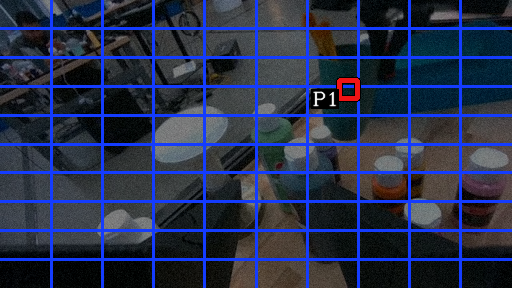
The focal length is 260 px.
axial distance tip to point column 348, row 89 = 238 millimeters
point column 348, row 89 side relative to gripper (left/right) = right
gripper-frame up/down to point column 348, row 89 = 12 millimeters up
